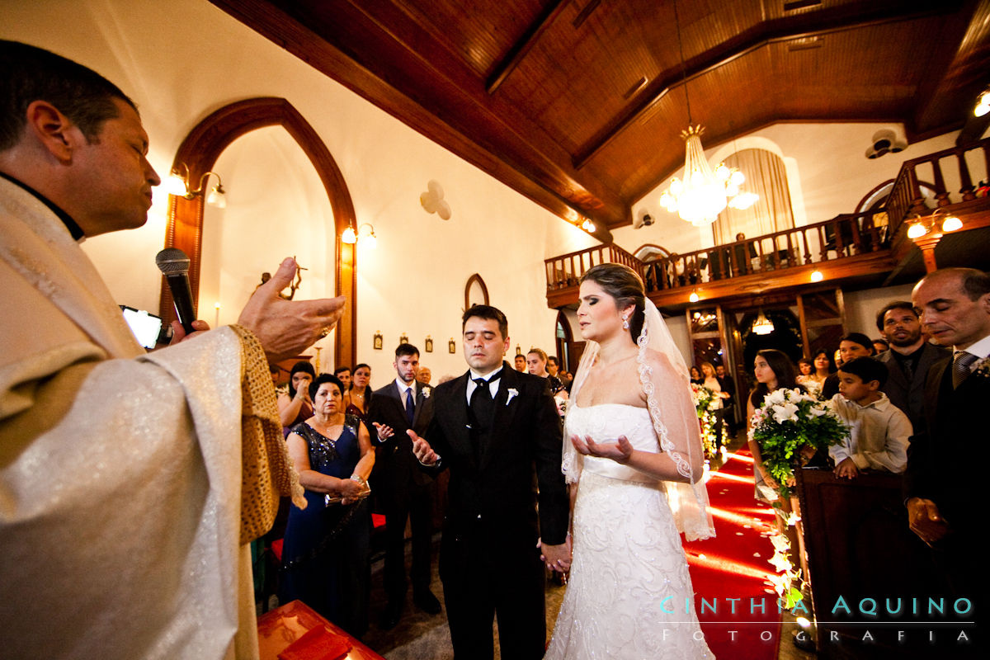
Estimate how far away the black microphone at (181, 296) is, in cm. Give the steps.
Edge pixels: (161, 250), (194, 330)
True size across the view ≈ 25.0 cm
Apparent size = √((194 − 161)² + (330 − 250)²) = 87 px
Focal length ≈ 400 px
Distance = focal length × true size / apparent size = 400 × 25.0 / 87 = 114.9 cm
